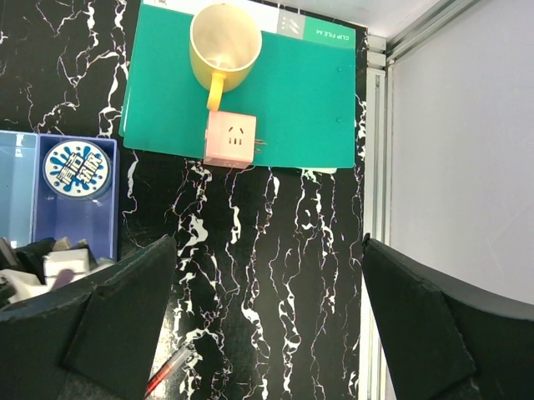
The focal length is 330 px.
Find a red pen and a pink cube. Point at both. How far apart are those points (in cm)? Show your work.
Red pen: pixel (180, 356), depth: about 42.5 cm
Pink cube: pixel (230, 132), depth: about 40.3 cm
Difference in the image plane: about 29.5 cm
Depth difference = 42.5 - 40.3 = 2.2 cm
Straight-line distance = sqrt(difference in the image plane^2 + depth difference^2) = sqrt(29.5^2 + 2.2^2) = 29.6 cm
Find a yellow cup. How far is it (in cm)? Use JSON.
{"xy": [225, 37], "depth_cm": 41.8}
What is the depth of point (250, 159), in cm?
40.7
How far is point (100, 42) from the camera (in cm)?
42.3
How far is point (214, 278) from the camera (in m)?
0.450
